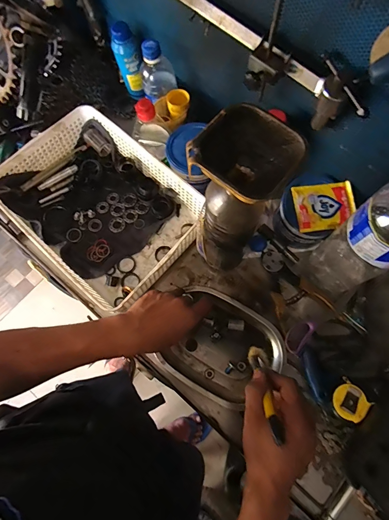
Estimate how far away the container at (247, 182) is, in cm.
45.4
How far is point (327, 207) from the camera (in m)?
0.528
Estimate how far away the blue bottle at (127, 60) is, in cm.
63.7
